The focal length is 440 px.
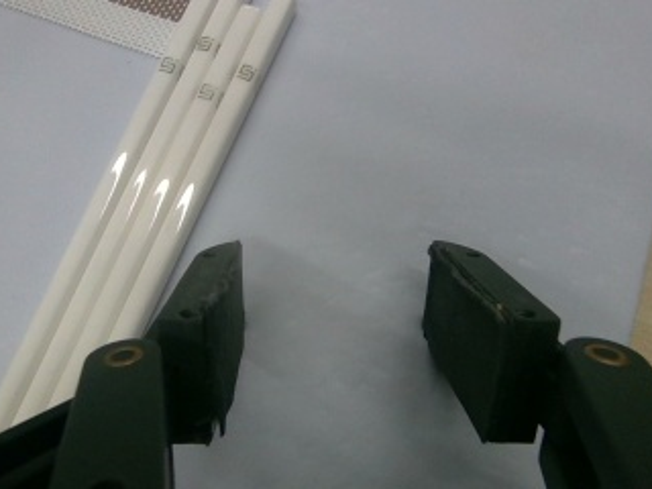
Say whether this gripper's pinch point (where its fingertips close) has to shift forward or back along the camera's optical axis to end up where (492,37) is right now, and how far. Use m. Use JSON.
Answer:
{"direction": "forward", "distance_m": 0.028}

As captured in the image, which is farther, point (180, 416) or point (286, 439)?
point (286, 439)

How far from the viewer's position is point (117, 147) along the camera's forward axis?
0.119 m

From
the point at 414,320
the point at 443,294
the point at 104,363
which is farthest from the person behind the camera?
the point at 414,320

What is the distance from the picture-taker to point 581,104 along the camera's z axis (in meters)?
0.133

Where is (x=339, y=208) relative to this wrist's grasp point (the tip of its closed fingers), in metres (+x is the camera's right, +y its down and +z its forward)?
(0.003, -0.016, 0.006)

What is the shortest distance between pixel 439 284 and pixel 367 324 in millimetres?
28

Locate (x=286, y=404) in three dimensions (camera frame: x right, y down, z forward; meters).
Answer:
(-0.009, 0.037, 0.102)

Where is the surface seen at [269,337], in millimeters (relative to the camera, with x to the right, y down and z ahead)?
(-14, 23, 107)

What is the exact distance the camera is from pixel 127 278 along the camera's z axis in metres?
0.107

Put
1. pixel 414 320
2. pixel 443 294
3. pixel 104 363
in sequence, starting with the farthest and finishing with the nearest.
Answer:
pixel 414 320 > pixel 443 294 > pixel 104 363

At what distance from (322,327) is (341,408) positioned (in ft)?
0.063

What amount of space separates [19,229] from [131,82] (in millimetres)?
54

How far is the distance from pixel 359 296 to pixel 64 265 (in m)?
0.075

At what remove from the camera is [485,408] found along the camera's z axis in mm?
71

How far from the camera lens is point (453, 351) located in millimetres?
82

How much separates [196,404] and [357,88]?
0.100 m

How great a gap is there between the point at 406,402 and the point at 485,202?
0.056 metres

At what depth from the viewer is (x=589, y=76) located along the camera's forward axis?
5.39 inches

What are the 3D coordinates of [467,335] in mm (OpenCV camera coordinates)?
(24, 15, 77)

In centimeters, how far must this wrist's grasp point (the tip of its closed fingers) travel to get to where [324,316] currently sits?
1.2

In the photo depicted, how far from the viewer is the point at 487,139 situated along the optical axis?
0.420 ft

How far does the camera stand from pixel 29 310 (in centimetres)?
10.7

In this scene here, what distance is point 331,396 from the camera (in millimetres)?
103

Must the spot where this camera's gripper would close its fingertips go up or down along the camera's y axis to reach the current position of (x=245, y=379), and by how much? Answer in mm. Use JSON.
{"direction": "down", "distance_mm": 26}

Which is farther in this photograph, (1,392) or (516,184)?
(516,184)

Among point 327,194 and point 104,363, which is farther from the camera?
point 327,194
